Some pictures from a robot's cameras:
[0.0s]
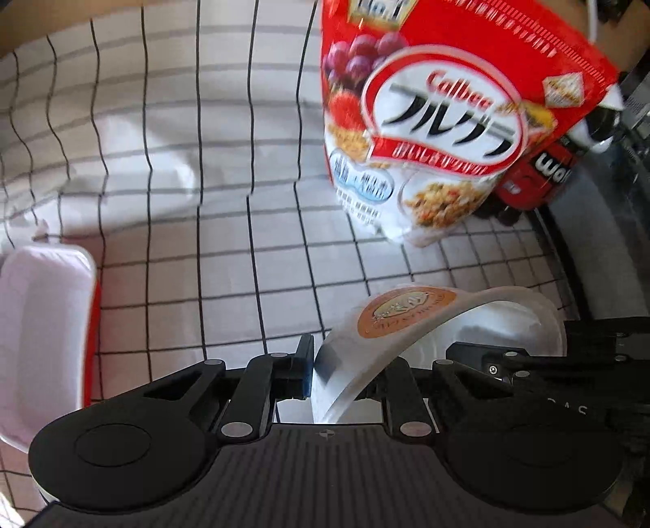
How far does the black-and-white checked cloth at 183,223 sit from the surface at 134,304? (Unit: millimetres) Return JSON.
{"result_mm": 84}
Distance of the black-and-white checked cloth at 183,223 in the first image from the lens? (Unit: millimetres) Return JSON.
{"result_mm": 254}
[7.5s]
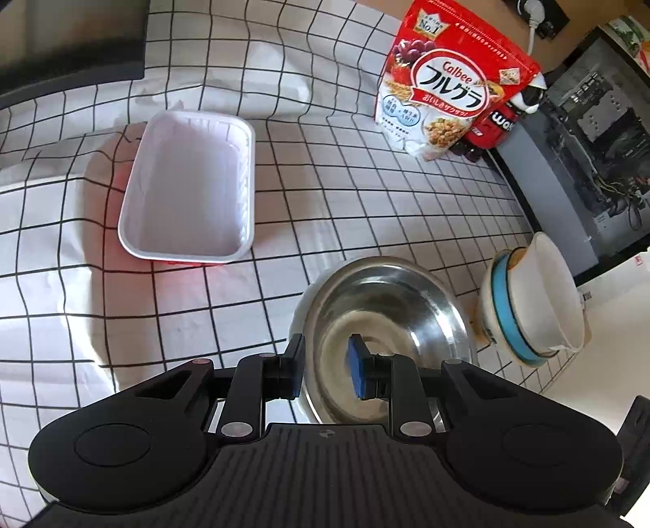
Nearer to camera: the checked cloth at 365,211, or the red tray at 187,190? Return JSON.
{"result": "red tray"}
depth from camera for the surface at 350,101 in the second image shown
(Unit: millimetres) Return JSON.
{"result_mm": 412}
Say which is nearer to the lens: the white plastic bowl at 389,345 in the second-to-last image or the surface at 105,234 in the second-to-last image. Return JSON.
{"result": "white plastic bowl at 389,345 in the second-to-last image"}
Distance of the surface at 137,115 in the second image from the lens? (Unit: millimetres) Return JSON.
{"result_mm": 273}
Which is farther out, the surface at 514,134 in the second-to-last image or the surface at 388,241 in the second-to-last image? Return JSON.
{"result": "surface at 388,241 in the second-to-last image"}
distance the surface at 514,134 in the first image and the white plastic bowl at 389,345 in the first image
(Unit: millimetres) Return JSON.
{"result_mm": 209}
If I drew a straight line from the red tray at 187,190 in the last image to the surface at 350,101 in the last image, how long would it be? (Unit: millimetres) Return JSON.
{"result_mm": 279}
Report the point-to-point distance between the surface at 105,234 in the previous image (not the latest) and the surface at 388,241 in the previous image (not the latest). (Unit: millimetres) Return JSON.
{"result_mm": 268}
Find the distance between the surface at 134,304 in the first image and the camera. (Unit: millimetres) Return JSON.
{"result_mm": 216}
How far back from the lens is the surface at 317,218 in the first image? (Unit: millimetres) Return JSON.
{"result_mm": 288}
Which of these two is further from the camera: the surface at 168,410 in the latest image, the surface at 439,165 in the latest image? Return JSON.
{"result": "surface at 439,165 in the latest image"}
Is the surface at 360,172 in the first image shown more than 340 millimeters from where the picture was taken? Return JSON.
{"result": false}
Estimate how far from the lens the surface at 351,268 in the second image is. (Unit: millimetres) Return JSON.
{"result_mm": 241}
